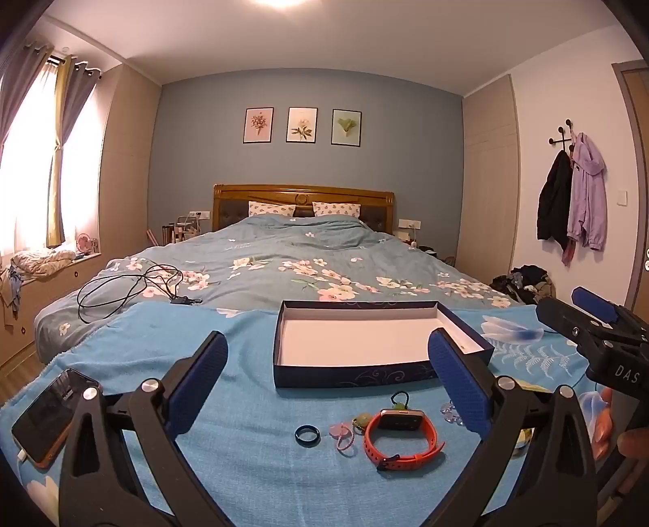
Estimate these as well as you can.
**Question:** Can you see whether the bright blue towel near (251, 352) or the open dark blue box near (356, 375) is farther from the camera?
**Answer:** The bright blue towel, I'd say.

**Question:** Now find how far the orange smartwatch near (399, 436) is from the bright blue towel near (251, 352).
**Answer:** ~21.5 cm

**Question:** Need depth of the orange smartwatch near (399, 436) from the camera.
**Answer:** About 18.7 cm.

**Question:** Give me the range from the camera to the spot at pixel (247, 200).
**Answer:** 229.9 cm.

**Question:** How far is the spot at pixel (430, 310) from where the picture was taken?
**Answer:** About 45.3 cm.

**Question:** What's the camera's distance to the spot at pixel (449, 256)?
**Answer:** That's 266.4 cm.

